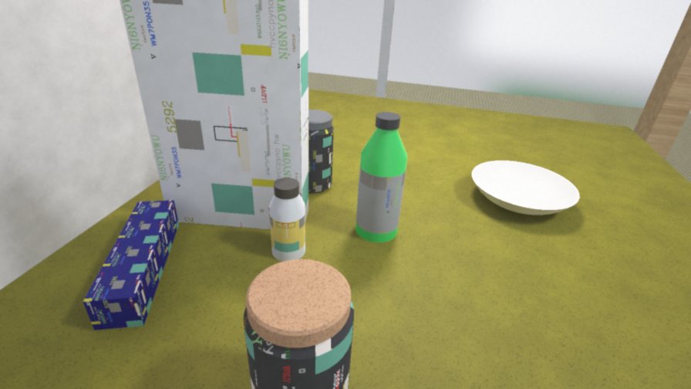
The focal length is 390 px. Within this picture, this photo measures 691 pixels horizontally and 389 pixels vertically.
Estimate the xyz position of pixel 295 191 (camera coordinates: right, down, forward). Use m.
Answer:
(-0.058, -0.003, 0.457)

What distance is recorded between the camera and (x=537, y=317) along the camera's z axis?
1.420ft

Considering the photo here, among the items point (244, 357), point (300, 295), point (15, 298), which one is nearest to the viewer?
point (300, 295)

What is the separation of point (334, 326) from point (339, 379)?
0.184 ft

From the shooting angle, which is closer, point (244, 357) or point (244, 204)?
point (244, 357)

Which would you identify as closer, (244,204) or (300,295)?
(300,295)

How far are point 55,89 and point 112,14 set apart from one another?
227 millimetres

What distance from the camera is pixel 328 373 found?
26.1cm

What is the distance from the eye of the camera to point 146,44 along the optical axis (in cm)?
43.4

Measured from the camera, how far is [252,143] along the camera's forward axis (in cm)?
48.6

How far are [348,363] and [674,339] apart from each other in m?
0.37

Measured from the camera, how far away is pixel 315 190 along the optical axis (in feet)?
2.08

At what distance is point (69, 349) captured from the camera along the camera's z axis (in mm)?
371

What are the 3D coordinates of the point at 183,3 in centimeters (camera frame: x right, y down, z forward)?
(-17.1, -20.1, 41.0)

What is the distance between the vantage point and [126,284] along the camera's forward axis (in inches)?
15.37

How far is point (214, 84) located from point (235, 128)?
0.184 ft

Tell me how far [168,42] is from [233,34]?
7.5cm

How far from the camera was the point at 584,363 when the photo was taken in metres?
0.38

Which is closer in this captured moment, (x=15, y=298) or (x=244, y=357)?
(x=244, y=357)

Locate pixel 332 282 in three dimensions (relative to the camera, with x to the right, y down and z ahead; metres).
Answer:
(-0.009, 0.062, 0.276)

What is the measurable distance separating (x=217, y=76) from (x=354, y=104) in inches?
25.70

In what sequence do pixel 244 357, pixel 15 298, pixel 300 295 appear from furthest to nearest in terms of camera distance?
pixel 15 298
pixel 244 357
pixel 300 295

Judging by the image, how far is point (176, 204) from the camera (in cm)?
54.1
